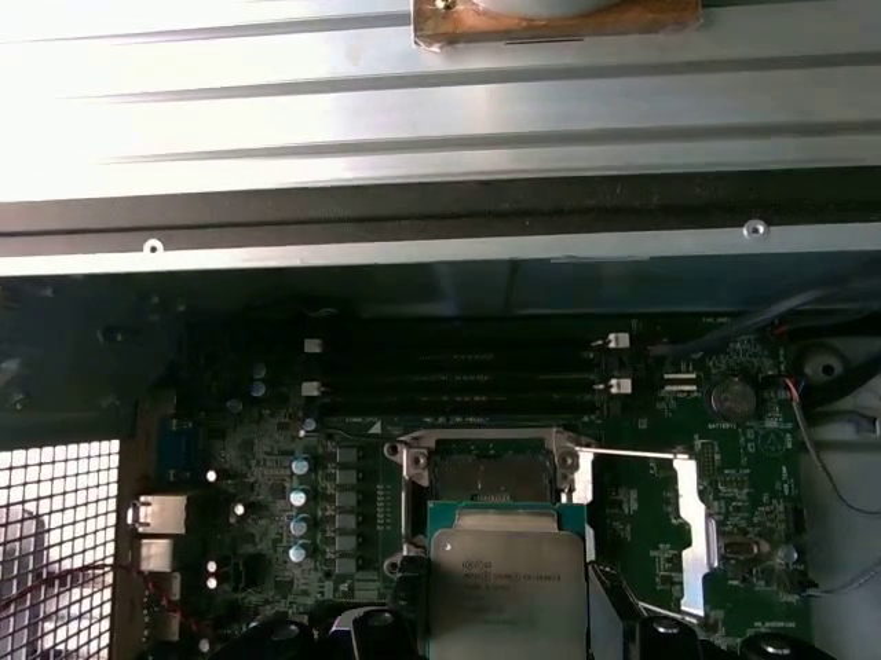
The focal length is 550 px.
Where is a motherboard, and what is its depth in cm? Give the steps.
Location: (320, 439)
Endpoints: (157, 481), (797, 481)
Span in pixels = 797 - 157 = 640 px
Real span ≈ 30.1 cm
Depth = focal length * real span / span in pixels = 550 * 30.1 / 640 = 25.9 cm
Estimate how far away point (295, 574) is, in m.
0.262
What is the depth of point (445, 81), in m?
0.309
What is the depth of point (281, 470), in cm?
26.9
